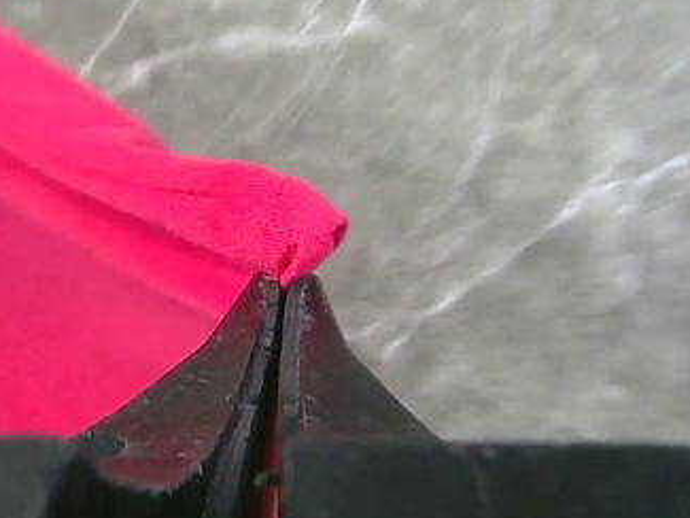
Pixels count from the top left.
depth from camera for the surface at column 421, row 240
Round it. approximately 0.48 metres
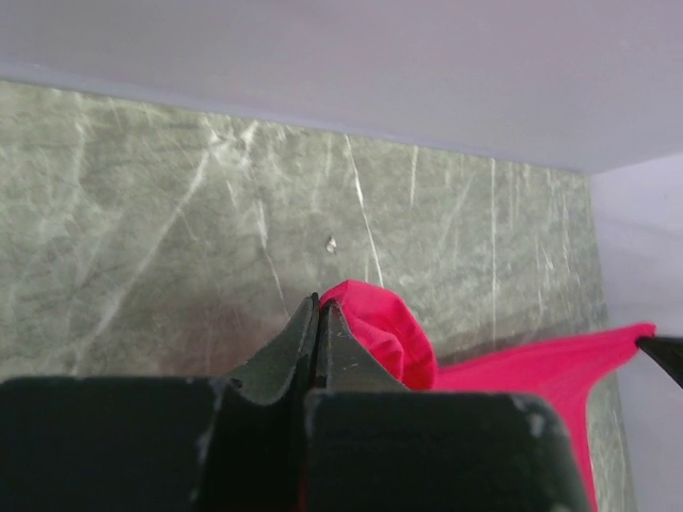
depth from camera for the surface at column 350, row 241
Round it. approximately 0.34 metres
